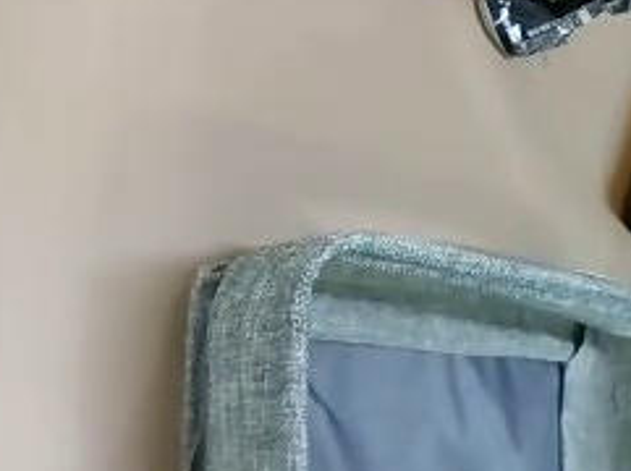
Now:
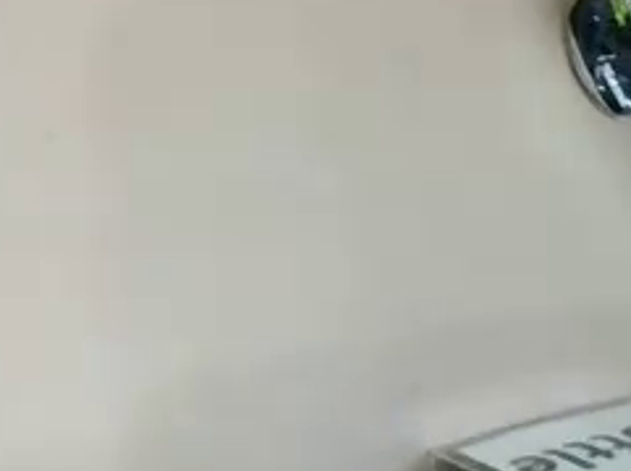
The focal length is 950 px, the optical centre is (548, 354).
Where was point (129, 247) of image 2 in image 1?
[143, 6]
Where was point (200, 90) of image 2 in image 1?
out of view
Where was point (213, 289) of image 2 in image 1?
[194, 57]
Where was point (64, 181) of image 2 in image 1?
out of view
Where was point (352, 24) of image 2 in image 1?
out of view
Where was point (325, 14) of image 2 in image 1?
out of view
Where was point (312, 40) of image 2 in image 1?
out of view
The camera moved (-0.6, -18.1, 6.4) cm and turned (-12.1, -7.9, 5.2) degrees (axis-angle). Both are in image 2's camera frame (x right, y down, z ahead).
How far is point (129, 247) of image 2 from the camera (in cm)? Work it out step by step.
Match in image 1: (143, 6)
Lens distortion: too large to triangulate
Depth ~ 29.4 cm
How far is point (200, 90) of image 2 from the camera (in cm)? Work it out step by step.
Match in image 1: out of view, so can't triangulate
Depth ~ 31.0 cm
